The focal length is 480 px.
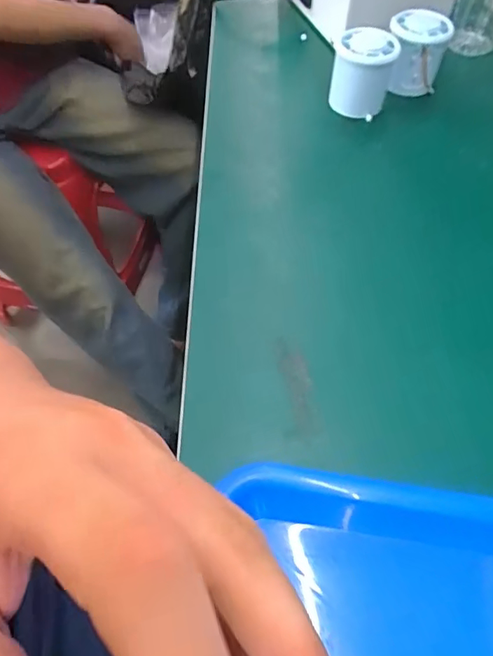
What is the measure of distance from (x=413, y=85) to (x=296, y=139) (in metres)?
0.13

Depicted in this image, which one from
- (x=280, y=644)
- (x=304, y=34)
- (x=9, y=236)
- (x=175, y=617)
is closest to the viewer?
(x=175, y=617)

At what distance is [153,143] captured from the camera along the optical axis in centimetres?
81.4

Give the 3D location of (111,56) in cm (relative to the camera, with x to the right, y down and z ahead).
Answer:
(-25.3, -51.0, 89.2)

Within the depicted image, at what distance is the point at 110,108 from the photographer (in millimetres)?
780

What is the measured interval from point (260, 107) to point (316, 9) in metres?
0.17

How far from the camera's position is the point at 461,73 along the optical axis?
1.694 feet

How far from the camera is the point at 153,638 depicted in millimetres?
83

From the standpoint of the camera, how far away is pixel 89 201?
901 mm

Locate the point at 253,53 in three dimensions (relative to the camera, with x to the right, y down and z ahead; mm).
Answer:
(8, -312, 541)

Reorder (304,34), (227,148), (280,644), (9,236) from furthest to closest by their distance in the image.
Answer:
(9,236) > (304,34) > (227,148) > (280,644)

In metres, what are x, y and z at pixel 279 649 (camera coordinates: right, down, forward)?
(0.007, 0.072, 0.106)

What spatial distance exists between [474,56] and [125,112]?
0.52 m

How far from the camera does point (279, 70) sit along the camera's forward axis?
0.54 m

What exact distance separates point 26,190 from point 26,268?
0.406 ft

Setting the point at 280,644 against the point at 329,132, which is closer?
the point at 280,644

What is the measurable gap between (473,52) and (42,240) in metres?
0.65

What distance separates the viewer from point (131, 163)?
832mm

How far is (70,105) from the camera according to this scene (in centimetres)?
74.6

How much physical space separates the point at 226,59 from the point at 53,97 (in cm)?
35.1

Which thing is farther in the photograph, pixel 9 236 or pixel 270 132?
pixel 9 236

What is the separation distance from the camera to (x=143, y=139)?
81.4cm

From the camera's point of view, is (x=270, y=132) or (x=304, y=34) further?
(x=304, y=34)
